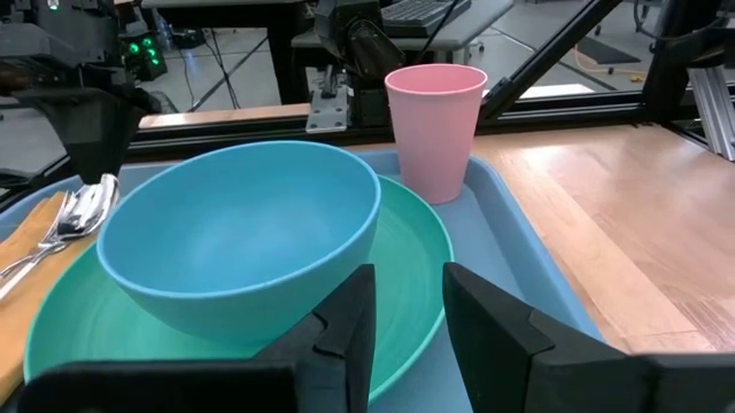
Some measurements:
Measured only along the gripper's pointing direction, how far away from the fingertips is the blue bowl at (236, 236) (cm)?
14.6 centimeters

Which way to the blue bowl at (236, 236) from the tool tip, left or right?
left

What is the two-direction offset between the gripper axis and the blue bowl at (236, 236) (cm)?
left by 10.7 centimeters; down by 5.3 centimeters

